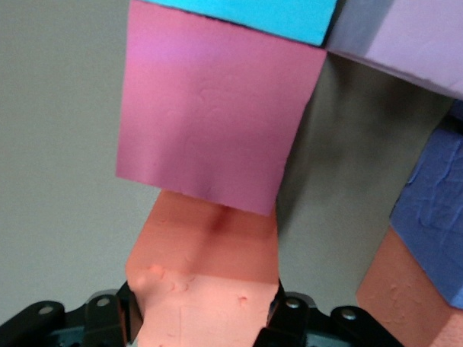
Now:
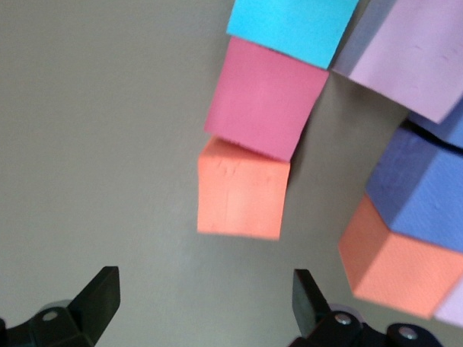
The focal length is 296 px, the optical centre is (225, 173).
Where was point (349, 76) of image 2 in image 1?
[366, 55]
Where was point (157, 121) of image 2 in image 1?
[76, 154]
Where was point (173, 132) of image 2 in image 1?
[102, 168]
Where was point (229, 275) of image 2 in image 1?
hidden
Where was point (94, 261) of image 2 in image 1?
hidden
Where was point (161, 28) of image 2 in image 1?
[52, 13]
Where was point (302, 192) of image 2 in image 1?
[299, 234]
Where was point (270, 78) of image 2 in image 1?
[217, 74]
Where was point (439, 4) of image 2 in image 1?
out of view
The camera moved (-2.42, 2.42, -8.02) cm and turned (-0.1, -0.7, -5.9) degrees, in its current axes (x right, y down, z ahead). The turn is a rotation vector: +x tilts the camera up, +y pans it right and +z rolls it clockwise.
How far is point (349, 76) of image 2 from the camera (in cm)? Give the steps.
Match in image 1: (366, 55)
Lens distortion: small
Corrected for the turn = (366, 55) rotated by (0.1, 0.7, 5.9) degrees = (382, 69)
Parallax in x = 382 - 349 = 33 px
Pixels from centre = 382 - 225 = 157 px
Depth = (focal length × move right - pixels from centre × move ahead) / parallax = (296 × (-2.42) - 157 × (-8.02)) / 33 = (-716.32 - (-1259.14)) / 33 = 542.82 / 33 = 16.4 cm
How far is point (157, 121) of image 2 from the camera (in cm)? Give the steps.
Match in image 1: (76, 154)
Lens distortion: small
Corrected for the turn = (76, 154) rotated by (0.1, 0.7, 5.9) degrees = (83, 139)
Parallax in x = 83 - 157 = -74 px
Pixels from centre = 83 - 225 = -142 px
Depth = (focal length × move right - pixels from centre × move ahead) / parallax = (296 × (-2.42) - (-142) × (-8.02)) / (-74) = (-716.32 - 1138.84) / (-74) = -1855.16 / (-74) = 25.1 cm
